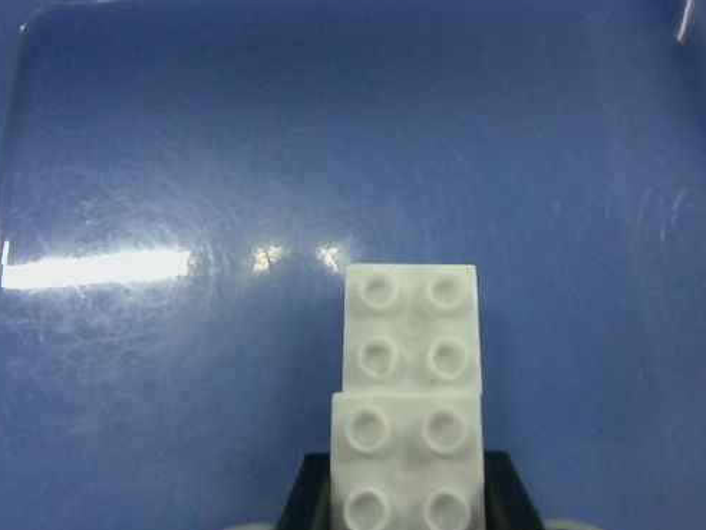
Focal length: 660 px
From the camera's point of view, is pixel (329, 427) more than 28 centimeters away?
no
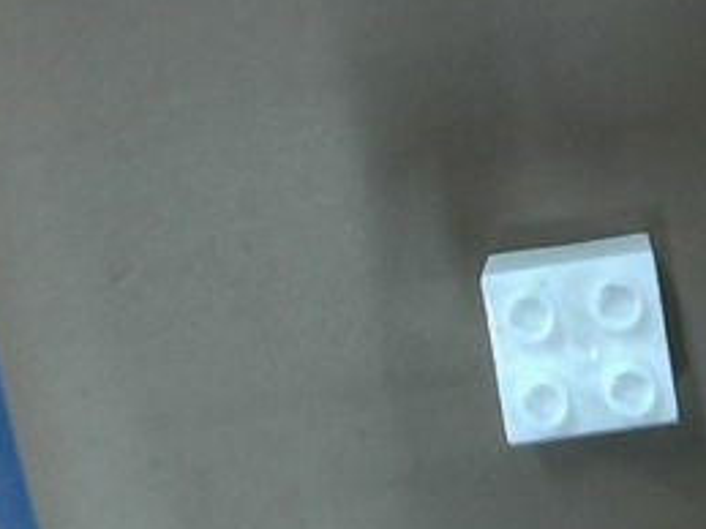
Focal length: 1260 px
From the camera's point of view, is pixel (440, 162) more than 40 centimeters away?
no
